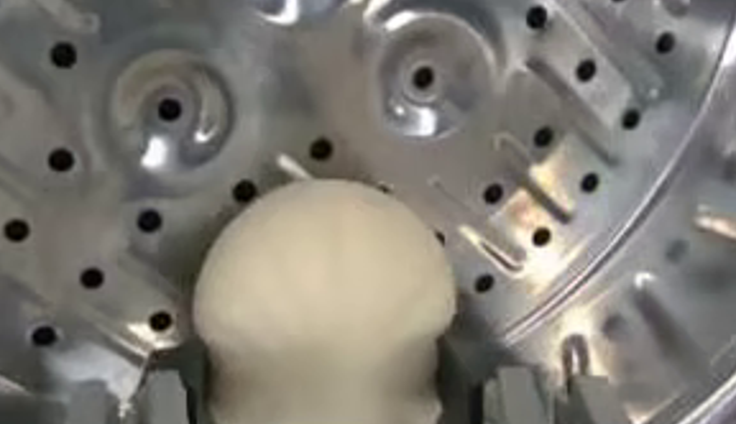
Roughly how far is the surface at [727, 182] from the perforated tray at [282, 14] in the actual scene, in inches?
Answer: Close to 5.6 inches.
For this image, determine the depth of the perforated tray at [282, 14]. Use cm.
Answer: Looks like 22.0 centimeters.
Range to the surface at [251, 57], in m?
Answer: I'd estimate 0.222 meters.
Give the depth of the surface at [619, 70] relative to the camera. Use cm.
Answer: Somewhere near 26.1 centimeters.
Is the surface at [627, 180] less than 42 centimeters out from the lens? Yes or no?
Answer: Yes.
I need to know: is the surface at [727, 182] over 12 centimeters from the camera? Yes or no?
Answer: Yes.
